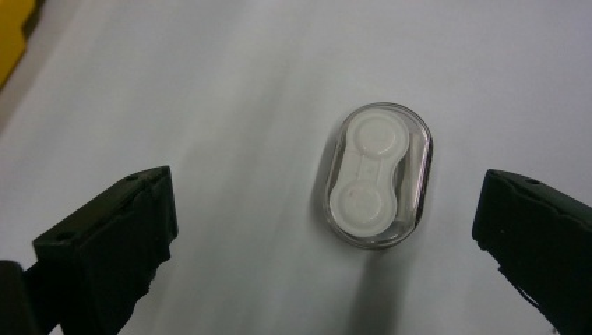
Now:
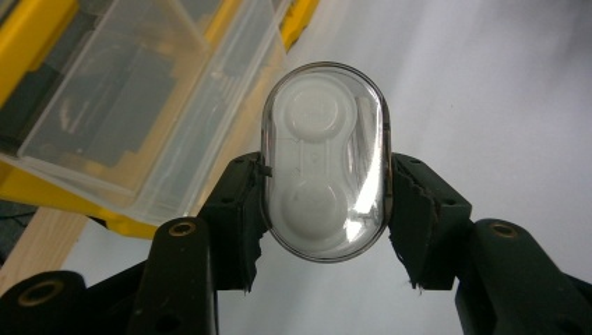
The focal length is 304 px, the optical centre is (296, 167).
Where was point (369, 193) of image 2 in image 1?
moved
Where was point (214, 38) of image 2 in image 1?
out of view
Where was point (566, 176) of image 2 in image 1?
[530, 96]
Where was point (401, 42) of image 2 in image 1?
out of view
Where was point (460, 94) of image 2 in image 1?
out of view
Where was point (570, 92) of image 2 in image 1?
out of view
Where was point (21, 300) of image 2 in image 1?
on the gripper
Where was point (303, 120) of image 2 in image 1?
moved
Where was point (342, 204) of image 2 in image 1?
moved
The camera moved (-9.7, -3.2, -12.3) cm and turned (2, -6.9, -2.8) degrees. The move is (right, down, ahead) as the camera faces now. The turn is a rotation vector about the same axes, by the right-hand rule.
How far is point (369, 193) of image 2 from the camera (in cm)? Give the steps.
Same point in image 1: it moved, so can't triangulate
Estimated depth ~ 8.2 cm
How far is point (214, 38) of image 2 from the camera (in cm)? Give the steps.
Same point in image 1: out of view, so can't triangulate
Estimated depth ~ 22.2 cm
